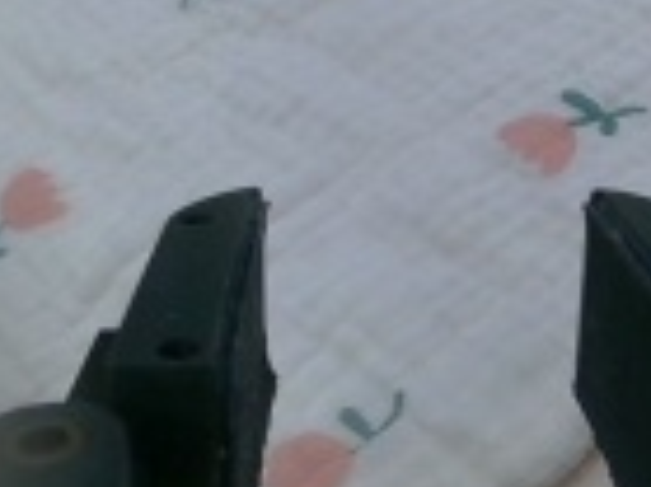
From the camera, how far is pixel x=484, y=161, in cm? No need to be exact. approximately 20 centimeters
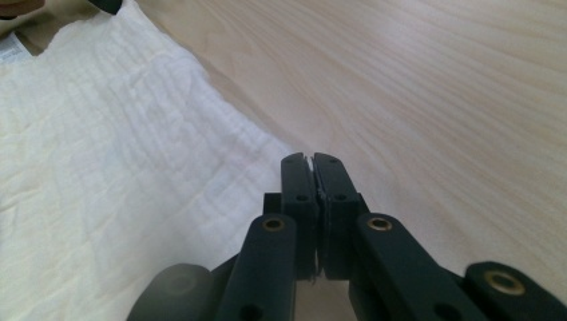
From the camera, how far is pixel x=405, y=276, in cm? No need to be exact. approximately 5 centimeters
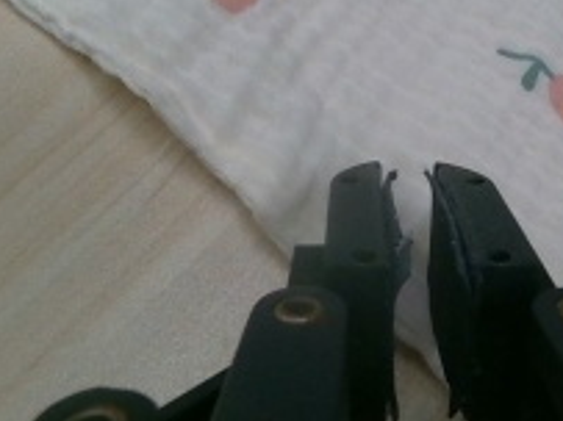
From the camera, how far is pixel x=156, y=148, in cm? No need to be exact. approximately 13 centimeters
